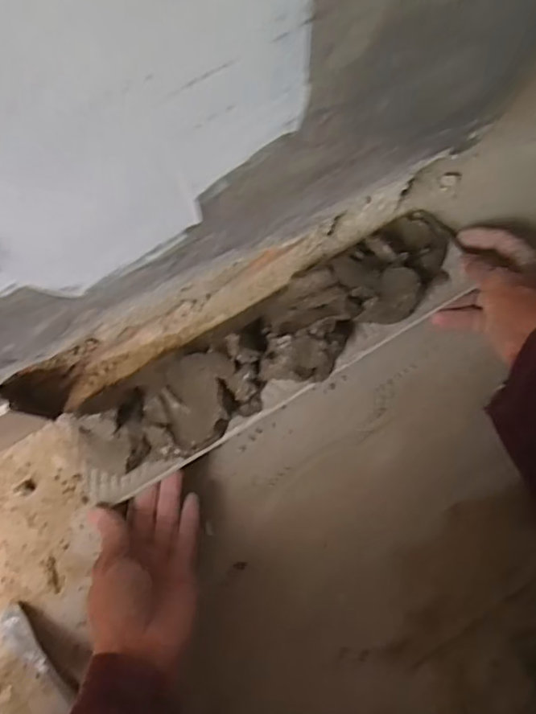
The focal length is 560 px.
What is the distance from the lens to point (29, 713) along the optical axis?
1.489 feet

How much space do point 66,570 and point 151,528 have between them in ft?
0.289

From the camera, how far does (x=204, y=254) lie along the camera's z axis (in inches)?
12.52

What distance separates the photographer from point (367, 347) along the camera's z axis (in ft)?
1.588

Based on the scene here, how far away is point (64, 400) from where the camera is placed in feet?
1.632

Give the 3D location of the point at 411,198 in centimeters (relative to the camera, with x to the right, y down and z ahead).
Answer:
(13.9, -15.3, 54.3)

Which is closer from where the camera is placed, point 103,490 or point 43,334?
point 43,334

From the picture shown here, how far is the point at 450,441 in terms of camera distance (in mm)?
501

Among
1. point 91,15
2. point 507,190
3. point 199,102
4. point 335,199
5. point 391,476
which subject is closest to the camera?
point 91,15

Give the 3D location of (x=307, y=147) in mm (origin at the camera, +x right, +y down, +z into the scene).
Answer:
(18, -97, 259)

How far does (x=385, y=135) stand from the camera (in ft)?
0.984

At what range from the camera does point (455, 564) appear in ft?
1.611

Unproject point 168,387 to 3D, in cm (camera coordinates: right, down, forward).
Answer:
(-8.0, 2.4, 45.3)

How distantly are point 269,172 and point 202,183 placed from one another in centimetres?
4.2

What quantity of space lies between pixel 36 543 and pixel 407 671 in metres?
0.332

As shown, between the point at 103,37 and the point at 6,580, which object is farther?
the point at 6,580

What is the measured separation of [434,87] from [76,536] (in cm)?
42.5

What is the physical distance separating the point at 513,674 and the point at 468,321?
305 mm

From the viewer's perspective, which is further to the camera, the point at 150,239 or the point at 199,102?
the point at 150,239

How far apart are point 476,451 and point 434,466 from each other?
0.126 feet

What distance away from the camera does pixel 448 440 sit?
0.501m

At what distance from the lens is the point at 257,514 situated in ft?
1.618

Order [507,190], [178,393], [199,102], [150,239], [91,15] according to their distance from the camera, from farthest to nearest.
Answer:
[507,190], [178,393], [150,239], [199,102], [91,15]
